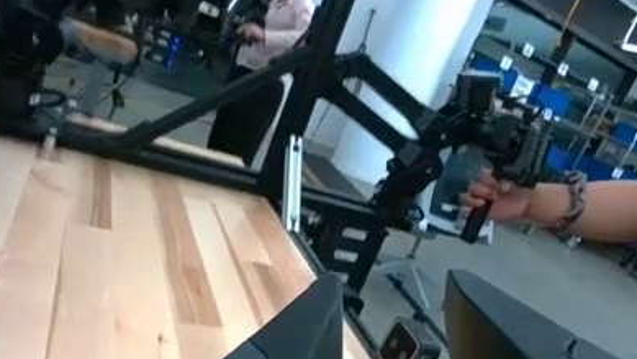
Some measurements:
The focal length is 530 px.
| depth to the spot at (x=35, y=125) | 703mm |
| the spot at (x=421, y=310) vs the spot at (x=81, y=138) nearer | the spot at (x=81, y=138) |
| lens-to-spot at (x=282, y=169) distance | 828mm |
| the spot at (x=387, y=217) z-depth | 920mm |
| 3D distance between the spot at (x=35, y=125) and the spot at (x=282, y=169) | 336mm |
| the spot at (x=634, y=205) range from camera | 708mm |
